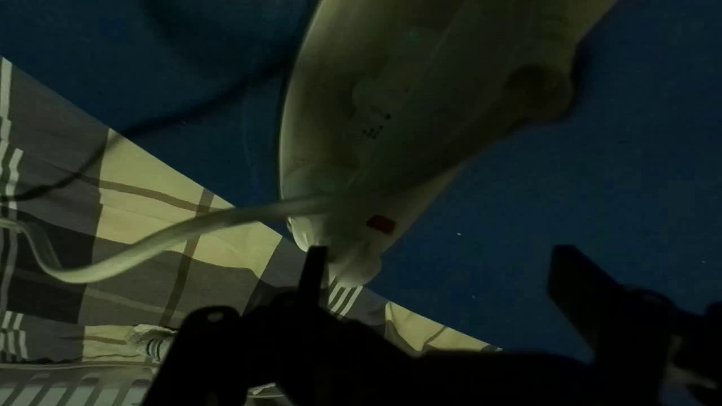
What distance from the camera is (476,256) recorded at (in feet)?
1.170

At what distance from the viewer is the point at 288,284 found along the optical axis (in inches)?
16.34

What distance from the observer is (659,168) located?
294mm

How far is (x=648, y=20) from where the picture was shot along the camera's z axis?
0.230 m

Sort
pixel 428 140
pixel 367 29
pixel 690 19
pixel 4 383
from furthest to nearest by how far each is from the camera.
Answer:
pixel 4 383 → pixel 690 19 → pixel 367 29 → pixel 428 140

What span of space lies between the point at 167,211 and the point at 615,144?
0.348m

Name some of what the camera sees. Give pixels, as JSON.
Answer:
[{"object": "white cord", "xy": [169, 239]}, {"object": "iron", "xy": [389, 123]}]

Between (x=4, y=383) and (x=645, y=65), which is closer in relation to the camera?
(x=645, y=65)

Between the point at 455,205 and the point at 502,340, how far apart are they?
0.200 metres

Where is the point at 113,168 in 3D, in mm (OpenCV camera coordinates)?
(-193, -28, 320)

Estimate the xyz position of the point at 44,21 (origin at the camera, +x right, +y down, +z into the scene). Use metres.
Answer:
(-0.188, -0.109, 0.244)

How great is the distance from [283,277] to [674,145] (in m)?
0.336

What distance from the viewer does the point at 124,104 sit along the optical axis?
0.279 meters

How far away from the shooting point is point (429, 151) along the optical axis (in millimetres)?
160

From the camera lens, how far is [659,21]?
23.1 cm

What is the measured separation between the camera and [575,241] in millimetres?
341

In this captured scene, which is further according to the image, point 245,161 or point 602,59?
point 245,161

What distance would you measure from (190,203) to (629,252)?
1.215 feet
